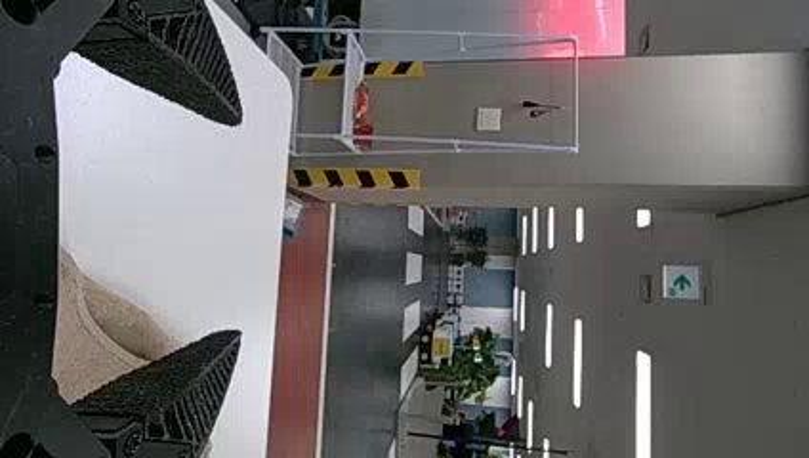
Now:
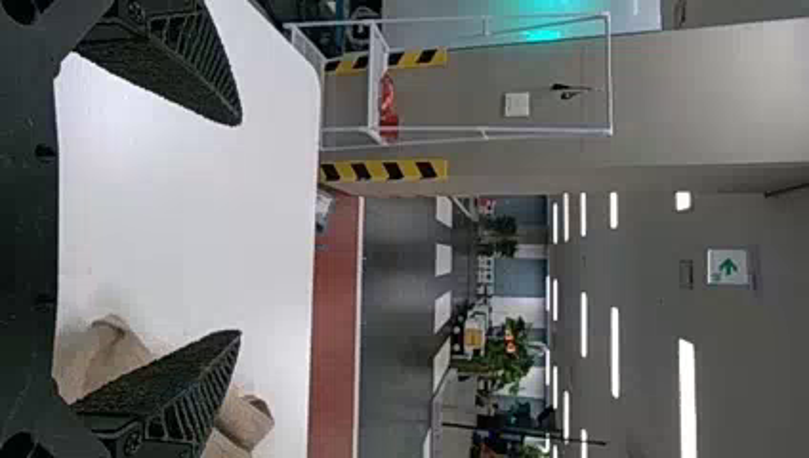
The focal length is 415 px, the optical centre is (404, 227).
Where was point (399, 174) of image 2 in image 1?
[372, 182]
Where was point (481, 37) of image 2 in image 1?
[457, 52]
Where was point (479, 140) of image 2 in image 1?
[452, 152]
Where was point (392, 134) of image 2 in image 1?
[365, 143]
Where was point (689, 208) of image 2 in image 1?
[649, 226]
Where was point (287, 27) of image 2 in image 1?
[264, 31]
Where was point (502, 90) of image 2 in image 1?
[475, 105]
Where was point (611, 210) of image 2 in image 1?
[577, 225]
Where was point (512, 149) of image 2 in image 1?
[483, 163]
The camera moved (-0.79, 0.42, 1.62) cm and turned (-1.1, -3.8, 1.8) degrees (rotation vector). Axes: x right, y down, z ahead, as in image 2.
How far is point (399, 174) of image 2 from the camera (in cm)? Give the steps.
Match in image 1: (372, 182)
Lens distortion: small
Corrected for the turn = (372, 182) rotated by (1.1, 3.8, -1.8) degrees = (398, 175)
Parallax in x = 398 - 399 = -1 px, too small to triangulate
Depth ≈ 231.2 cm
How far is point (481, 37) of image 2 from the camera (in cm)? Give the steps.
Match in image 1: (457, 52)
Lens distortion: small
Corrected for the turn = (457, 52) rotated by (1.1, 3.8, -1.8) degrees = (480, 39)
Parallax in y = 39 - 37 = 2 px, too small to triangulate
Depth ≈ 223.4 cm
